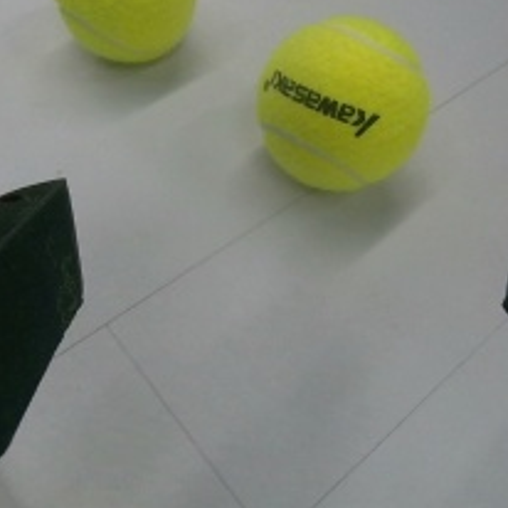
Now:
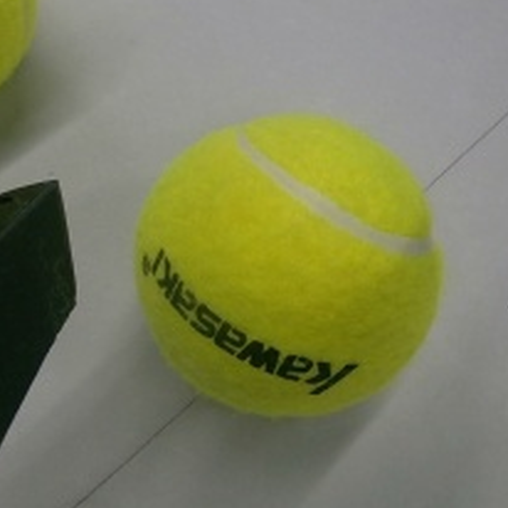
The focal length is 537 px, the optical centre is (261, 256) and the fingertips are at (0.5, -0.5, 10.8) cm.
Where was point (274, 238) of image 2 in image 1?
[334, 47]
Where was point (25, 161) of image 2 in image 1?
[179, 93]
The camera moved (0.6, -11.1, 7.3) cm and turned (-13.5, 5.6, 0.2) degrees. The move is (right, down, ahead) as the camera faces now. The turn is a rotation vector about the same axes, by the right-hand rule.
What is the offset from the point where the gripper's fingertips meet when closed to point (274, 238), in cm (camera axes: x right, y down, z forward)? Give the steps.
In image 1: (334, 47)
Lens distortion: small
Without the rotation = (334, 47) rotated by (13.5, -5.6, -0.2) degrees = (286, -114)
Parallax in y = -114 - 238 = -352 px
Pixels from centre = -114 - 256 = -370 px
Depth = (focal length * move down - pixels from centre * move ahead) / parallax = (537 * (-11.1) - (-370) * 7.3) / (-352) = (-5960.7 - (-2701)) / (-352) = -3259.7 / (-352) = 9.3 cm
Right of the camera = (x - centre x) * depth / focal length = (274 - 261) * 9.3 / 537 = 0.2 cm
Down from the camera = (y - centre y) * depth / focal length = (238 - 256) * 9.3 / 537 = -0.3 cm
From the fingertips = (right, down, depth) - fingertips = (0.2, -0.3, 9.3) - (0.5, -0.5, 10.8) = (-0.3, 0.2, -1.5) cm
Between the fingers? yes
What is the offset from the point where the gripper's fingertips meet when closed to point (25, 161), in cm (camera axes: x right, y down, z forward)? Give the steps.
In image 1: (179, 93)
Lens distortion: small
Without the rotation = (179, 93) rotated by (13.5, -5.6, -0.2) degrees = (111, -64)
Parallax in y = -64 - 161 = -225 px
Pixels from centre = -64 - 256 = -320 px
Depth = (focal length * move down - pixels from centre * move ahead) / parallax = (537 * (-11.1) - (-320) * 7.3) / (-225) = (-5960.7 - (-2336)) / (-225) = -3624.7 / (-225) = 16.1 cm
Right of the camera = (x - centre x) * depth / focal length = (25 - 261) * 16.1 / 537 = -7.1 cm
Down from the camera = (y - centre y) * depth / focal length = (161 - 256) * 16.1 / 537 = -2.8 cm
From the fingertips = (right, down, depth) - fingertips = (-7.1, -2.8, 16.1) - (0.5, -0.5, 10.8) = (-7.6, -2.3, 5.3) cm
Between the fingers? no
